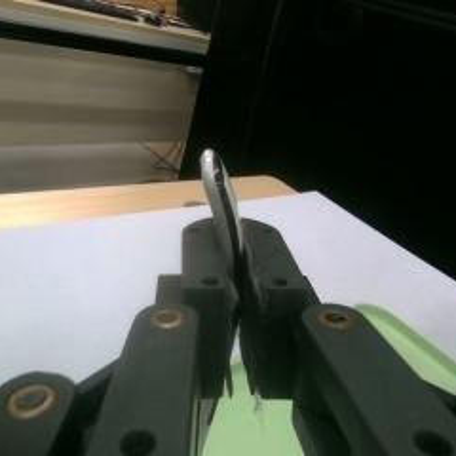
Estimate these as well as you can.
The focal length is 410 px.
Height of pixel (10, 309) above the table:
0.00 metres
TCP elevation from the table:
0.19 metres
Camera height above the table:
0.26 metres
